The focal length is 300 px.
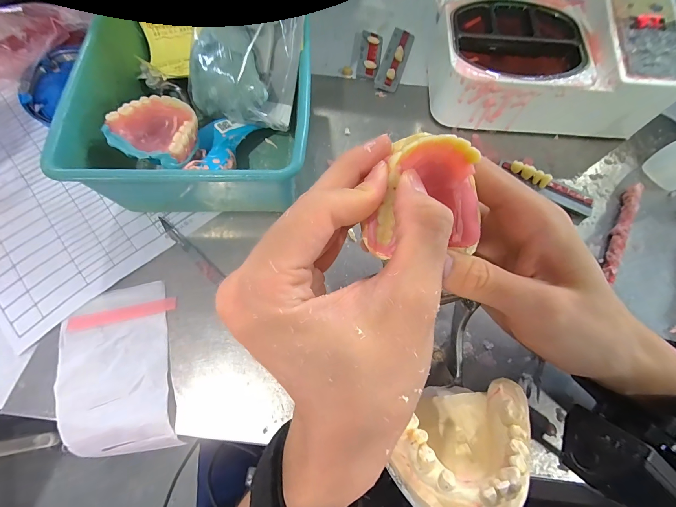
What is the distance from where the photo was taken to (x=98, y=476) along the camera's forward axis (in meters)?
0.923

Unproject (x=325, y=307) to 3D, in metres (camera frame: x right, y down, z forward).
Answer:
(-0.004, 0.019, 0.104)

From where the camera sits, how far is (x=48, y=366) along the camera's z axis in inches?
8.30

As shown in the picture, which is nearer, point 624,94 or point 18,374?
point 18,374

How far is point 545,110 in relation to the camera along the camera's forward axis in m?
0.261

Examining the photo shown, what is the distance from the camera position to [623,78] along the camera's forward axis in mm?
237

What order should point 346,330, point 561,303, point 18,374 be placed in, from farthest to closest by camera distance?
point 18,374 > point 561,303 > point 346,330

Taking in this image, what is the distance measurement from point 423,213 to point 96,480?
1.314 metres

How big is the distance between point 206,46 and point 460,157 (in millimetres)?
197

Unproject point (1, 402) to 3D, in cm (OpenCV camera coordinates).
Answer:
(-22.8, 10.1, 20.7)

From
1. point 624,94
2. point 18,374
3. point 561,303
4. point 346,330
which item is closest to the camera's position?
point 346,330

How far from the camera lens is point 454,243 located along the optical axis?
15.1cm

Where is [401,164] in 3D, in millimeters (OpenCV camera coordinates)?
(26, -37, 127)

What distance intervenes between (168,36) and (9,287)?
24.2 centimetres

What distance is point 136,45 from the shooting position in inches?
10.53

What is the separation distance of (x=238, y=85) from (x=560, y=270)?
22.7 cm

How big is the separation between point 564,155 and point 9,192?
0.491m

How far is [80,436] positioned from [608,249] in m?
0.415

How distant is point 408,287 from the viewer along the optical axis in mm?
106

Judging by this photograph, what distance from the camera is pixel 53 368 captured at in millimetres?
211

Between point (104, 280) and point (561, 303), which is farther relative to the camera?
point (104, 280)

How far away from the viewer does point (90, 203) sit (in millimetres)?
254

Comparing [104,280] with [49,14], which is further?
[49,14]
